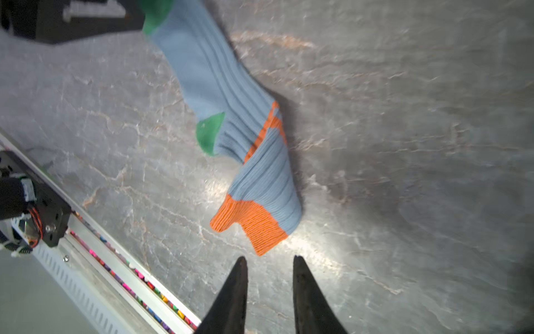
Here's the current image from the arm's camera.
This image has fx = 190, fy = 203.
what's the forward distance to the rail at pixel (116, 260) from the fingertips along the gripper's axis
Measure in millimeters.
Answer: The rail at pixel (116, 260) is 111 millimeters ahead.
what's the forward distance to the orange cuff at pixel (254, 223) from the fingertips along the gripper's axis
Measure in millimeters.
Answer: The orange cuff at pixel (254, 223) is 72 millimeters ahead.
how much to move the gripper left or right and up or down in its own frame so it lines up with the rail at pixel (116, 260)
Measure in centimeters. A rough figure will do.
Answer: The in-plane displacement from the gripper axis to the rail at pixel (116, 260) amounts to 21 centimeters left and 14 centimeters down.
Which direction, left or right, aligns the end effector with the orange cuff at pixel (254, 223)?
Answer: Left, I think.
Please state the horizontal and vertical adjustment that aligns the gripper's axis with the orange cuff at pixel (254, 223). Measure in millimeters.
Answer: To line the gripper up with the orange cuff at pixel (254, 223) in its own frame, it should move 14 millimeters left and 39 millimeters down.
